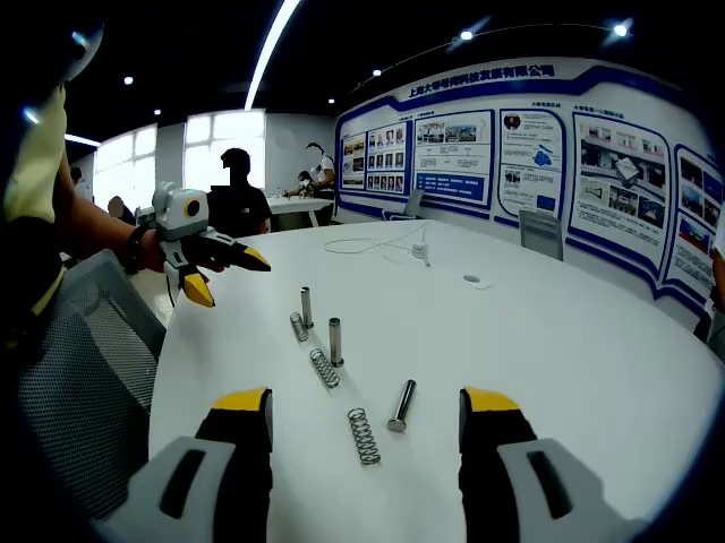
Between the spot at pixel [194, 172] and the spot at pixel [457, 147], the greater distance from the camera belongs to the spot at pixel [194, 172].
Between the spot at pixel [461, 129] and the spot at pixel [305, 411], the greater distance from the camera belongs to the spot at pixel [461, 129].
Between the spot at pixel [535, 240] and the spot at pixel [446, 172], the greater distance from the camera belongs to the spot at pixel [446, 172].
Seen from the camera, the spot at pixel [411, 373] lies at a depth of 0.25 meters.
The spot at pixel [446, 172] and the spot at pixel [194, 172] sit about 4.24 meters from each other.
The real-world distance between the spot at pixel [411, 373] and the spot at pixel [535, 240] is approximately 1.39 meters.
